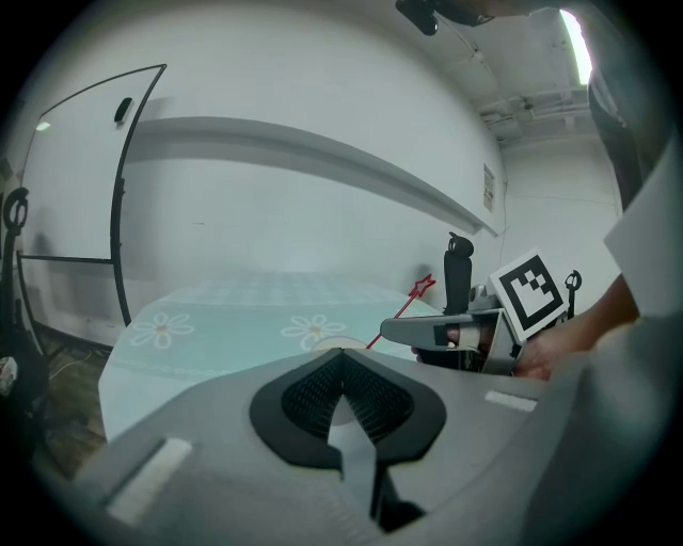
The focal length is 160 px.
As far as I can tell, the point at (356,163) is 96 cm from the camera.
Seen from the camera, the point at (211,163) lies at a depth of 63 cm.
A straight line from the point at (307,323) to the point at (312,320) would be 2 cm long.
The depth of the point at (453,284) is 103 cm.
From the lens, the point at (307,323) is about 42 cm away.
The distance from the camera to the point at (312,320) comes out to 44 cm.
